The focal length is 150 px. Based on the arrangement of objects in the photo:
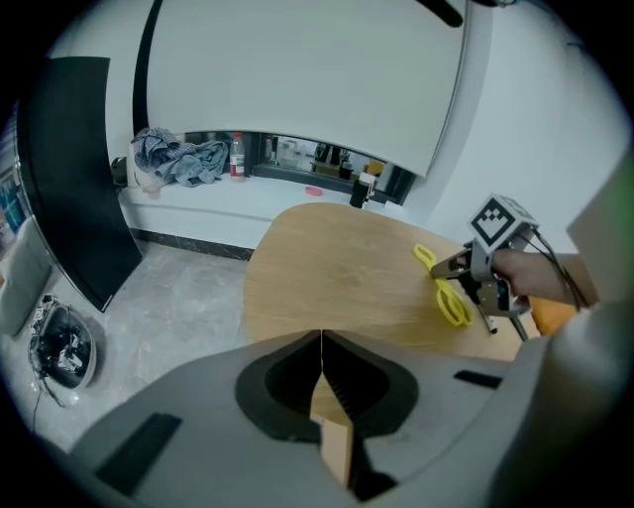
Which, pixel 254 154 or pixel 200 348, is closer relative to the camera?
pixel 200 348

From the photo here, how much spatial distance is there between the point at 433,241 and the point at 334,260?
397 millimetres

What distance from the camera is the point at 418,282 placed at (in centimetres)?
23.9

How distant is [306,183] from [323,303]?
2.558 feet

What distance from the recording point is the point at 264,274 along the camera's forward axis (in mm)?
182

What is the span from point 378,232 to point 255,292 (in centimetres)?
31.0

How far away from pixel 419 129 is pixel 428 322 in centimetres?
77.5

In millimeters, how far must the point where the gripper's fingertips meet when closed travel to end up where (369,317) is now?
79

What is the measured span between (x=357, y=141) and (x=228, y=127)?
615mm

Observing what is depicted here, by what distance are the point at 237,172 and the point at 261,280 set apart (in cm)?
65.4

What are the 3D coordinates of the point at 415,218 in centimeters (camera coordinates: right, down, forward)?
(50.7, -19.1, 70.2)

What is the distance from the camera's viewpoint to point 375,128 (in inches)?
19.88

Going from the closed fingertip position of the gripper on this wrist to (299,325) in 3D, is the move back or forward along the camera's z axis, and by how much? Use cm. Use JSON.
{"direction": "forward", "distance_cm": 3.2}

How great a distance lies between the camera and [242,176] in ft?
2.011

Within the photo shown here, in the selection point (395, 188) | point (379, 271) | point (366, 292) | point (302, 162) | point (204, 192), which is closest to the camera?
point (366, 292)

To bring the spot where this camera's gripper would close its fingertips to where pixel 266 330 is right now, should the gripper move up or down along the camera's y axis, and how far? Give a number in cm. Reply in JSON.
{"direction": "down", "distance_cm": 1.9}

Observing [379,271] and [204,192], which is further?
[204,192]

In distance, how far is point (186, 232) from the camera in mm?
640

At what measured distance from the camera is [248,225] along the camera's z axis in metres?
0.631

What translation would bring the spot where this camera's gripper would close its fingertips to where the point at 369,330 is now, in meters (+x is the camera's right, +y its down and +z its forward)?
(0.047, 0.031, 0.042)

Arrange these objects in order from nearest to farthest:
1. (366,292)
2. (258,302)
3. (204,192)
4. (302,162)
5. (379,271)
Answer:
(258,302), (366,292), (379,271), (204,192), (302,162)

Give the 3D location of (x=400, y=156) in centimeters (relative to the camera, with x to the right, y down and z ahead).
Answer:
(36.8, -44.8, 55.9)

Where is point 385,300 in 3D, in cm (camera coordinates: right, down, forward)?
(9.1, 6.3, 19.2)

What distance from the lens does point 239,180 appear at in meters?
0.616

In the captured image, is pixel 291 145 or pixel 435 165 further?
pixel 291 145

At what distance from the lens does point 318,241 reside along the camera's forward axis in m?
0.265

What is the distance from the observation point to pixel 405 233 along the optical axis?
39.9 cm
